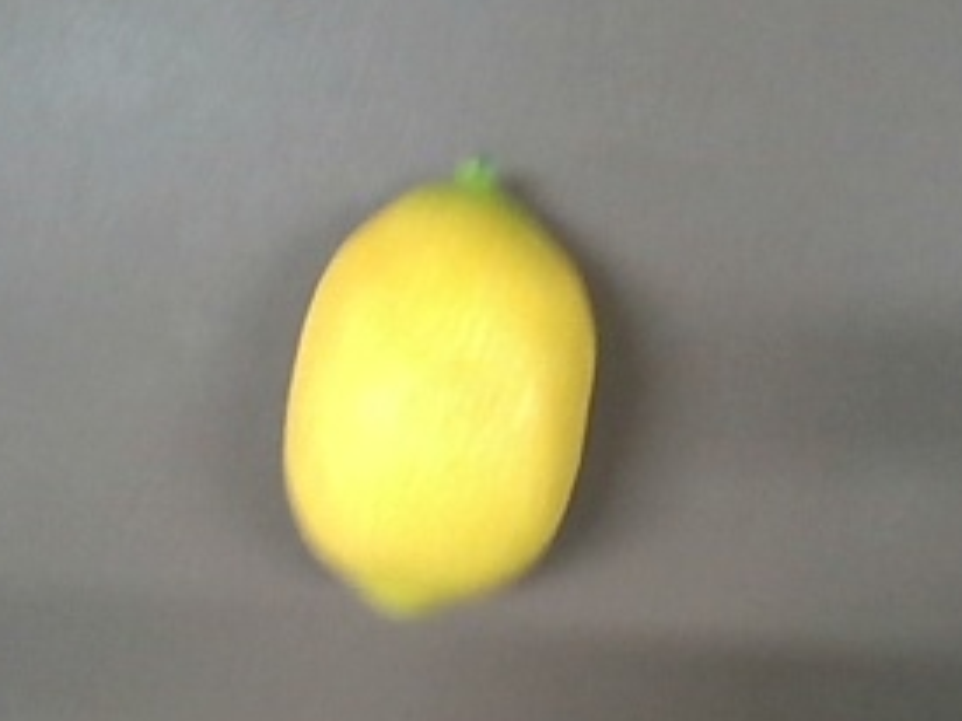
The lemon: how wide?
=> 2.4 in
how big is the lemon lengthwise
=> 3.9 in
